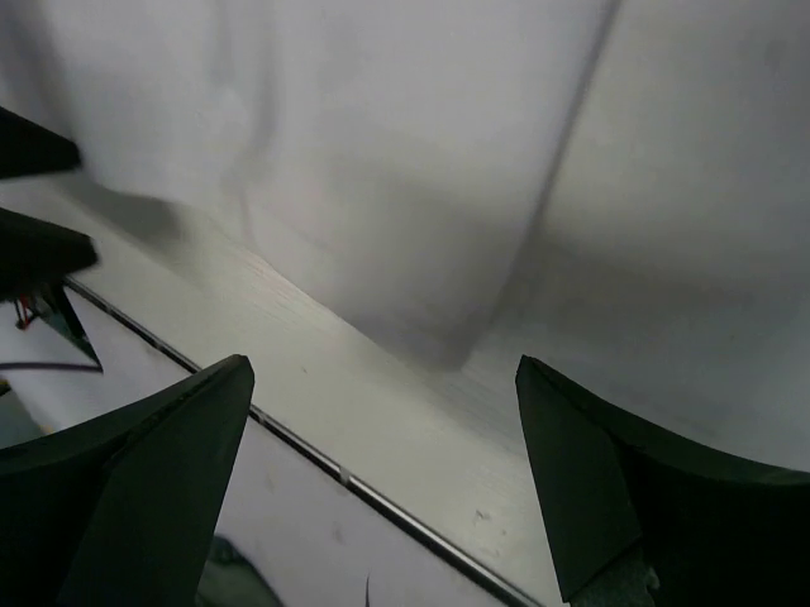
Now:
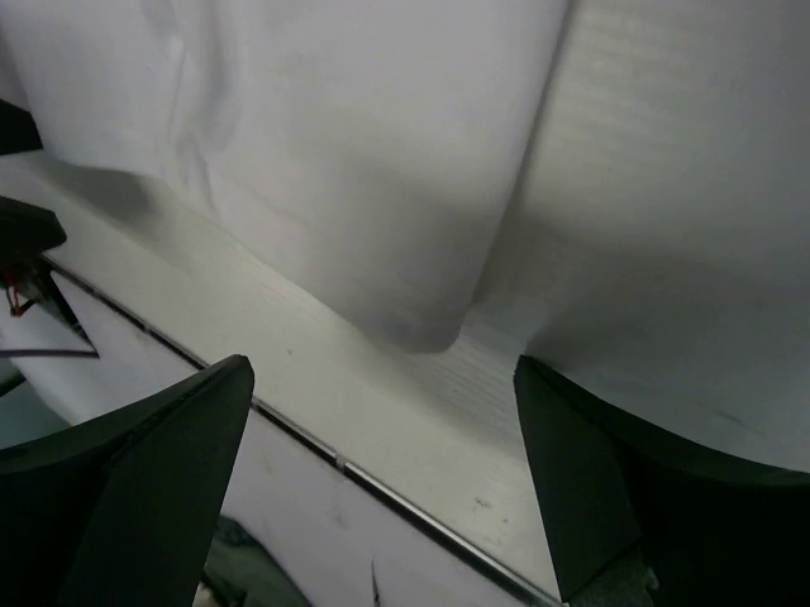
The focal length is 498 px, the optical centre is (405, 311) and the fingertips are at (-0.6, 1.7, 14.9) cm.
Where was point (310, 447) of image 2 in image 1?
[315, 461]
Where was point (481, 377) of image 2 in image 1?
[489, 395]
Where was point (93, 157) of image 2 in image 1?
[131, 185]
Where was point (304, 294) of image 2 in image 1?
[326, 313]
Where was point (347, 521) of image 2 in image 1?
[345, 537]
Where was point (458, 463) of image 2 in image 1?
[462, 477]
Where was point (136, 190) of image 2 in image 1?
[167, 216]
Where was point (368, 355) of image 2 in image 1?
[381, 373]
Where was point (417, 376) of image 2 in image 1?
[426, 393]
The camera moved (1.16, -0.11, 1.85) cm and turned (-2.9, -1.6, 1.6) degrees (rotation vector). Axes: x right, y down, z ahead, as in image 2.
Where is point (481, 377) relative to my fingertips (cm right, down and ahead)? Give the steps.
In image 1: (489, 395)
Lens distortion: small
Without the rotation = (489, 395) rotated by (2.9, 1.6, -1.6) degrees = (505, 367)
Parallax in x = 505 - 481 = 24 px
Pixels from centre = 505 - 405 = 100 px
Depth = (focal length * move right - pixels from centre * move ahead) / parallax = (498 * 1.16 - 100 * 1.85) / 24 = (577.68 - 185) / 24 = 392.68 / 24 = 16.4 cm
Right of the camera = (x - centre x) * depth / focal length = (481 - 405) * 16.4 / 498 = 2.5 cm
Down from the camera = (y - centre y) * depth / focal length = (377 - 311) * 16.4 / 498 = 2.2 cm
Offset = (right, down, depth) - fingertips = (2.5, 2.2, 16.4) - (-0.6, 1.7, 14.9) = (3.1, 0.5, 1.5) cm
If I closed now, would that point be between the fingertips? maybe
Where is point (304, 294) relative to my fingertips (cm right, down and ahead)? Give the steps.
In image 1: (326, 313)
Lens distortion: small
Without the rotation = (326, 313) rotated by (2.9, 1.6, -1.6) degrees = (340, 290)
Parallax in x = 340 - 304 = 36 px
Pixels from centre = 340 - 405 = -65 px
Depth = (focal length * move right - pixels from centre * move ahead) / parallax = (498 * 1.16 - (-65) * 1.85) / 36 = (577.68 - (-120.25)) / 36 = 697.93 / 36 = 19.4 cm
Right of the camera = (x - centre x) * depth / focal length = (304 - 405) * 19.4 / 498 = -3.9 cm
Down from the camera = (y - centre y) * depth / focal length = (294 - 311) * 19.4 / 498 = -0.7 cm
Offset = (right, down, depth) - fingertips = (-3.9, -0.7, 19.4) - (-0.6, 1.7, 14.9) = (-3.3, -2.4, 4.5) cm
If I closed now, would that point be between the fingertips? no
